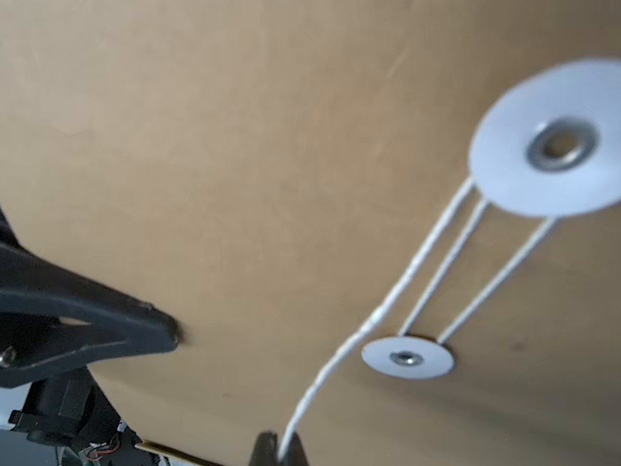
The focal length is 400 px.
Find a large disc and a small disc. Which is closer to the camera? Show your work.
Large disc: at (617, 174), depth ≈ 5.5 cm
Small disc: at (384, 358), depth ≈ 11.2 cm
Compare the depths: 5.5 < 11.2
Answer: large disc
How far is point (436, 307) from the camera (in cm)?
9.2
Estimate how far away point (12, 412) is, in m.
0.42
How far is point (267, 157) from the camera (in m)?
0.07
